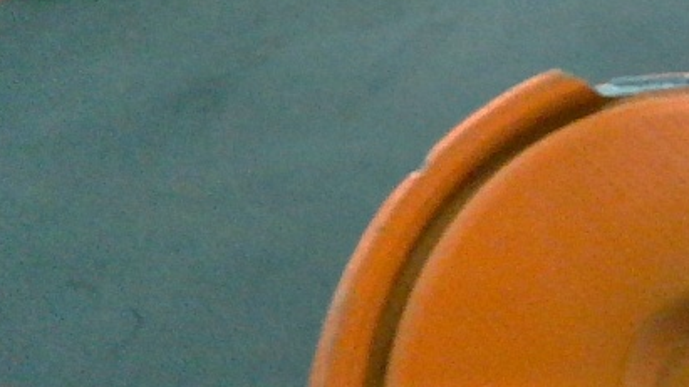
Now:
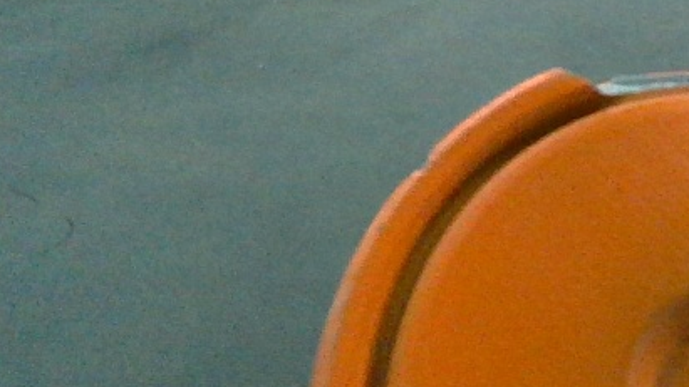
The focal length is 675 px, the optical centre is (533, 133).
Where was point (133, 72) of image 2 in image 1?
[168, 133]
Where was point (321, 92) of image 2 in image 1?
[363, 134]
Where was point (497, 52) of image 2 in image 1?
[535, 65]
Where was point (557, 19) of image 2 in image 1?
[590, 19]
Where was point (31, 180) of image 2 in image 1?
[88, 269]
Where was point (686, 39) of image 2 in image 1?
out of view
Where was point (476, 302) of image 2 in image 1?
moved
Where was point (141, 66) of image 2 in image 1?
[175, 124]
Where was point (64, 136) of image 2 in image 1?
[112, 215]
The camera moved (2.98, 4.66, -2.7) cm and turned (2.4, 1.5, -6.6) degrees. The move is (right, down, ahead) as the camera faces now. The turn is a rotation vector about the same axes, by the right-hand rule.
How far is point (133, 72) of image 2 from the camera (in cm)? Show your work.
In image 1: (168, 133)
Lens distortion: small
Corrected for the turn = (168, 133) rotated by (-2.4, -1.5, 6.6) degrees = (146, 118)
Parallax in y = 118 − 72 = 46 px
Pixels from centre = 118 − 133 = -15 px
Depth = (focal length × move down − pixels from centre × move ahead) ÷ parallax = (675 × 4.66 − (-15) × (-2.7)) ÷ 46 = (3145.5 − 40.5) ÷ 46 = 3105 ÷ 46 = 67.5 cm
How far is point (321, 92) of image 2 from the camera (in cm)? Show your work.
In image 1: (363, 134)
Lens distortion: small
Corrected for the turn = (363, 134) rotated by (-2.4, -1.5, 6.6) degrees = (343, 142)
Parallax in y = 142 − 92 = 50 px
Pixels from centre = 142 − 133 = 9 px
Depth = (focal length × move down − pixels from centre × move ahead) ÷ parallax = (675 × 4.66 − 9 × (-2.7)) ÷ 50 = (3145.5 − (-24.3)) ÷ 50 = 3169.8 ÷ 50 = 63.4 cm
